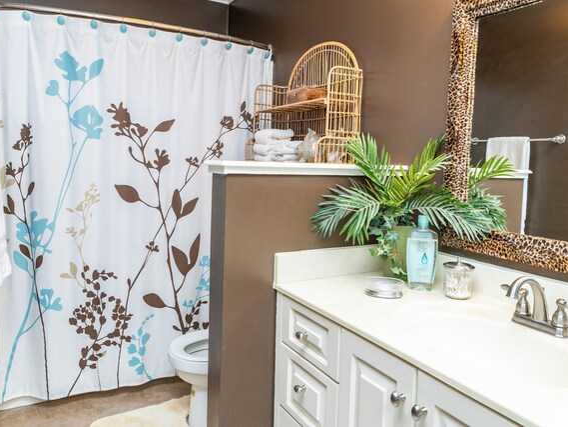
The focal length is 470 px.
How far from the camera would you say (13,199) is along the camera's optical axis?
223cm

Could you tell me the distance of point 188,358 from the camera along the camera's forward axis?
206 cm

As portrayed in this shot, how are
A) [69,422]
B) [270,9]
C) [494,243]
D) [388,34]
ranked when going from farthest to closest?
[270,9] > [69,422] > [388,34] > [494,243]

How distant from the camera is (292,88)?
250 centimetres

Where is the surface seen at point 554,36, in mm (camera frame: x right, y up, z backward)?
(771, 503, -1314)

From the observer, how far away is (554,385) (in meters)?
1.09

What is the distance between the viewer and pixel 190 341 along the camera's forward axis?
7.53ft

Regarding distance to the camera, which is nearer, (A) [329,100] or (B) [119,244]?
(A) [329,100]

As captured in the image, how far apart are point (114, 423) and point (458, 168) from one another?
6.32 feet

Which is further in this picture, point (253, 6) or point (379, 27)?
point (253, 6)

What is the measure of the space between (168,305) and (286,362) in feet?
3.78

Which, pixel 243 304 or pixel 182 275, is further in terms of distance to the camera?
pixel 182 275

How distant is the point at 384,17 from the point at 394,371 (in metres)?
1.45

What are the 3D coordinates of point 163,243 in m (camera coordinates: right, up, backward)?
(-0.65, -0.16, -2.50)

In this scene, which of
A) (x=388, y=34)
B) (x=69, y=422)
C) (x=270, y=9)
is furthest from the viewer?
(x=270, y=9)

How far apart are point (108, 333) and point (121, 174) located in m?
0.83

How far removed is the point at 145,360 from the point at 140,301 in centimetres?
33

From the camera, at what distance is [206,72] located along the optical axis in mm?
2538

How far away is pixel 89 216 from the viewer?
2.36 meters

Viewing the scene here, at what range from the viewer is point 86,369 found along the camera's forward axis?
2413mm

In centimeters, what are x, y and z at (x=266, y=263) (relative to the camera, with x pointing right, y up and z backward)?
(-6, -18, -164)

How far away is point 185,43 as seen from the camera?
247cm

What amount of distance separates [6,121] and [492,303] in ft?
7.20
